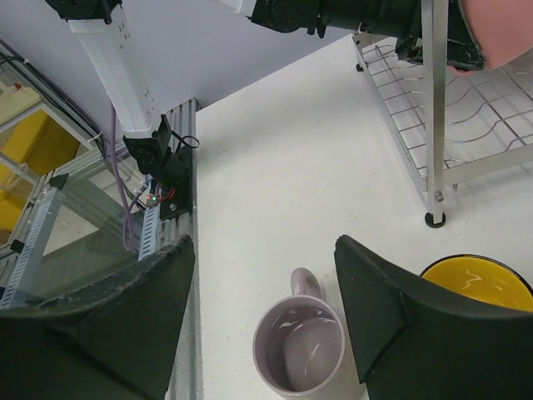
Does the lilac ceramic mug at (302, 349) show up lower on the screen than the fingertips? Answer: Yes
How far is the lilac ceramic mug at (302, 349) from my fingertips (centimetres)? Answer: About 26.8 centimeters
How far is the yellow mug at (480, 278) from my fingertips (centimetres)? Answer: About 24.5 centimeters
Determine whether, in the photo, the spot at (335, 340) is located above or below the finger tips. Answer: Below
